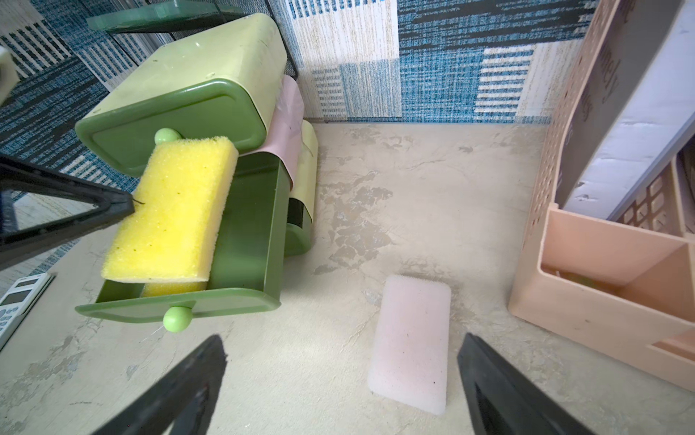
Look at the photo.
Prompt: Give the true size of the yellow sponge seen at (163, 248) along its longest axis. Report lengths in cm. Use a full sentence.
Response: The longest side of the yellow sponge seen at (163, 248) is approximately 11.7cm.

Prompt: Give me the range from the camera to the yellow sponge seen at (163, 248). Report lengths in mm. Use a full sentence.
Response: The z-distance from the camera to the yellow sponge seen at (163, 248) is 177mm.

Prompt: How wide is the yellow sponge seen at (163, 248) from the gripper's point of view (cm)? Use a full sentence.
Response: The yellow sponge seen at (163, 248) measures 6.8cm across.

